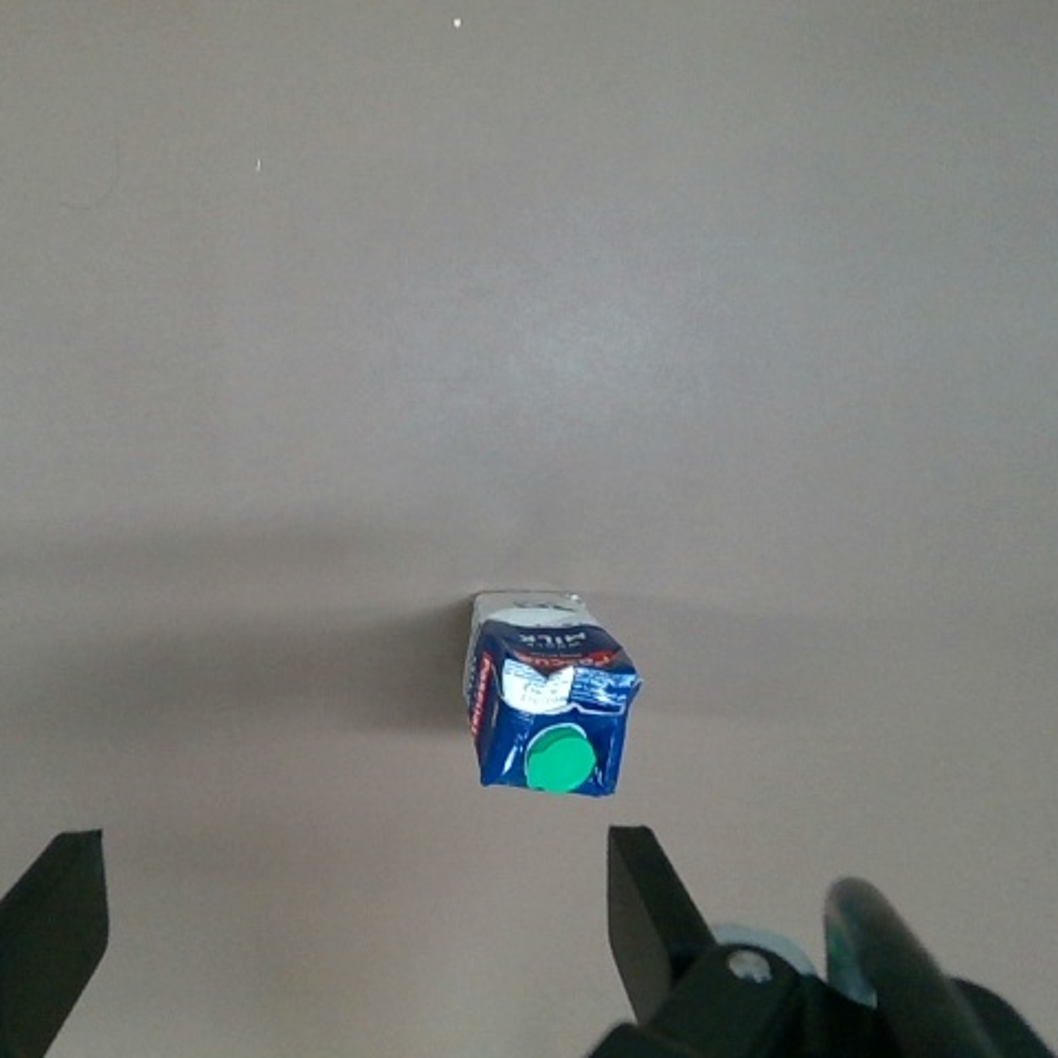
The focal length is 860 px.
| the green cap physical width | 3.4 centimeters |
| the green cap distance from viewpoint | 39.6 centimeters |
